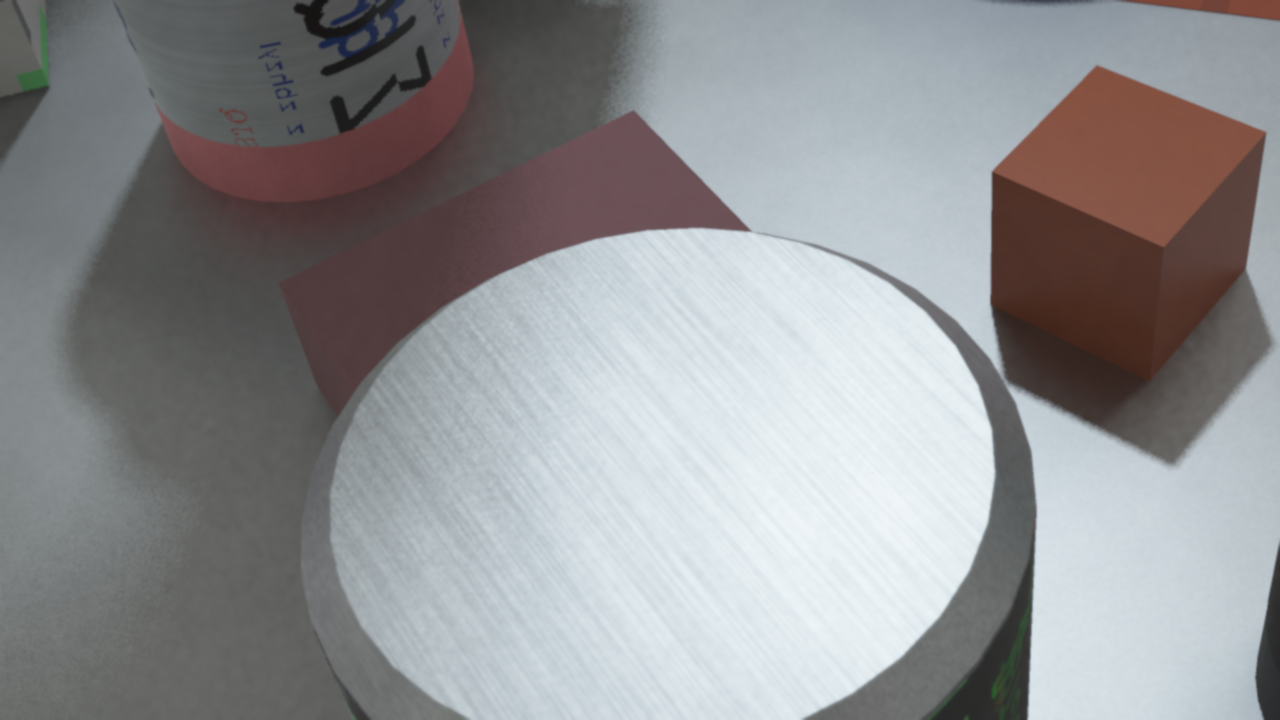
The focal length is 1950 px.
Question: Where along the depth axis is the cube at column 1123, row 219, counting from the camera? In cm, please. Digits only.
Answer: 31.5

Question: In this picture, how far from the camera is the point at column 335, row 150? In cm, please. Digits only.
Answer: 38.4

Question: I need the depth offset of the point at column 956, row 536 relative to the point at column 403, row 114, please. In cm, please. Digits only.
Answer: -20.4

